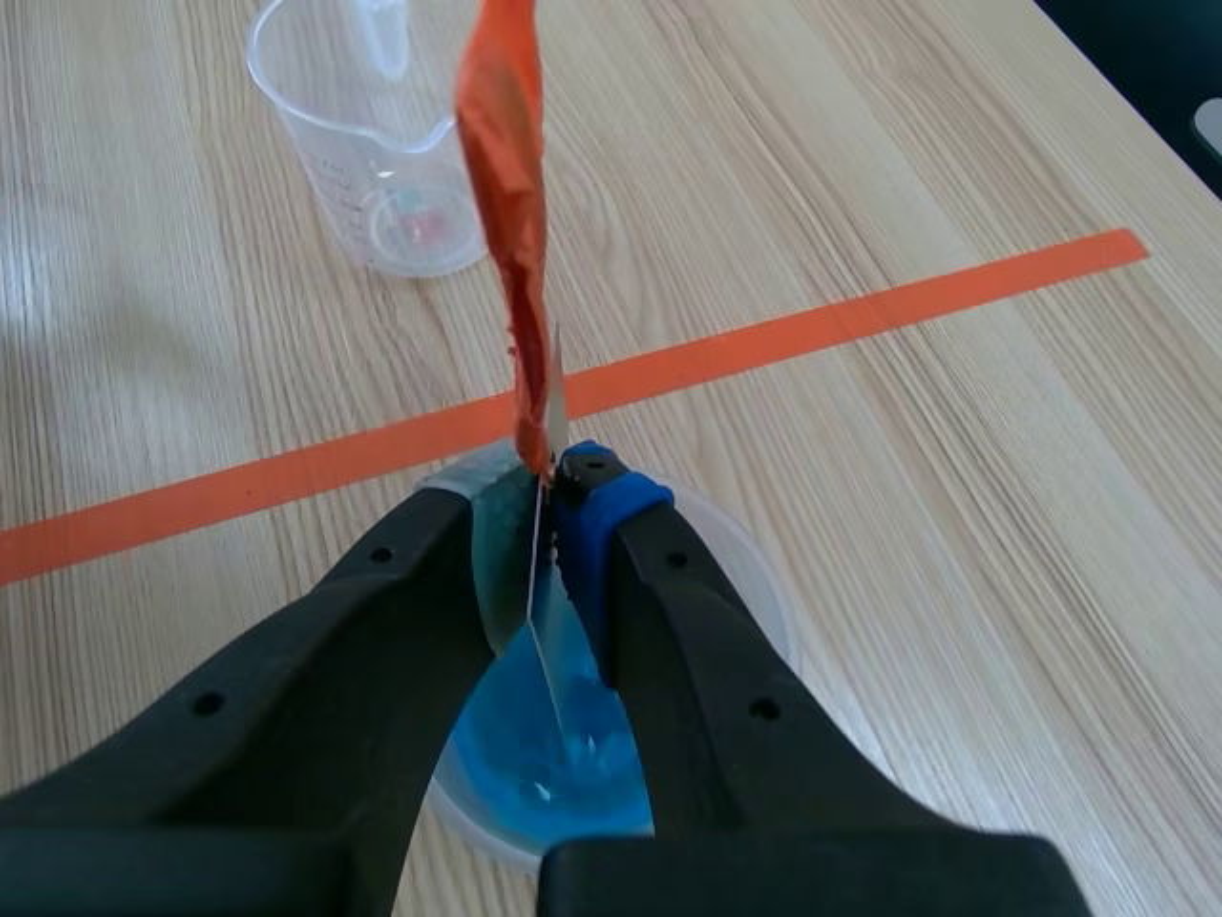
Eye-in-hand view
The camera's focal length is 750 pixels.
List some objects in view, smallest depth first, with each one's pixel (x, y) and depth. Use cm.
1. orange tape strip: [134, 520], 26.2 cm
2. clear plastic measuring cup: [361, 90], 29.8 cm

